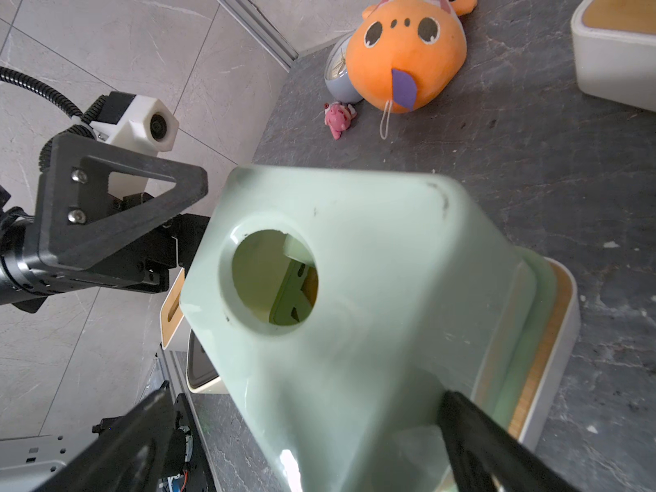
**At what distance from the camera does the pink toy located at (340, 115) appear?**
approximately 0.413 metres

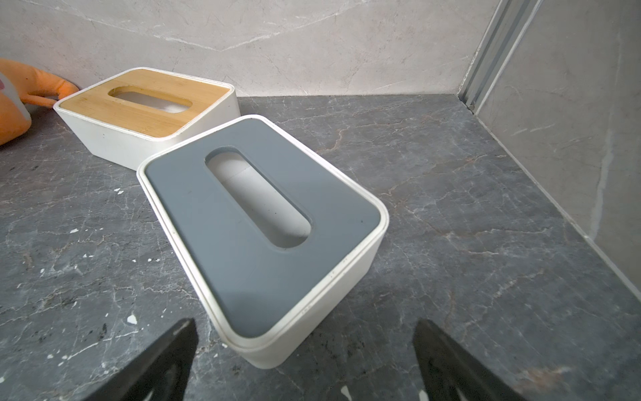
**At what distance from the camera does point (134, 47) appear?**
approximately 0.374 metres

